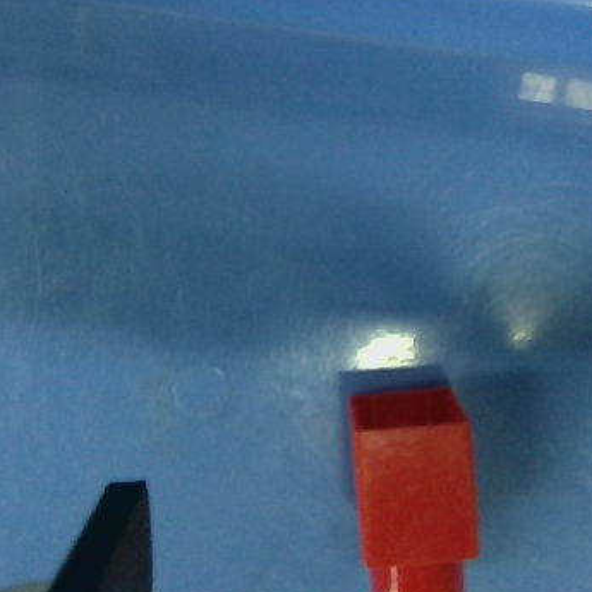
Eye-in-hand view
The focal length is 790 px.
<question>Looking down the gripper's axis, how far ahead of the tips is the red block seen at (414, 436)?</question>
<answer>~4.6 cm</answer>
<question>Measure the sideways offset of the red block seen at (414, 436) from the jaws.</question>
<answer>right: 0.9 cm</answer>
